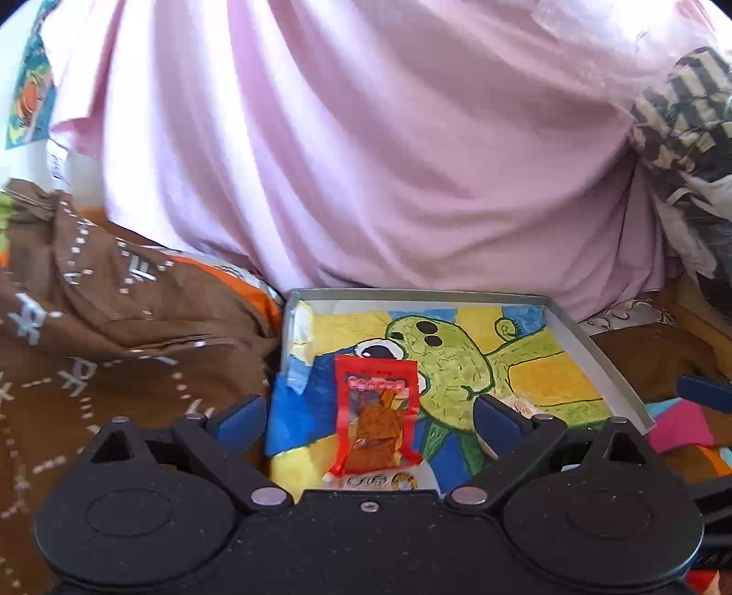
I want to know how far the brown patterned cloth @ (110, 327) is from the red snack packet @ (377, 391).
[a] 1079 millimeters
[b] 493 millimeters
[c] 225 millimeters
[c]
To grasp the red snack packet, what opening width is needed?
[a] 67 millimeters
[b] 124 millimeters
[a]
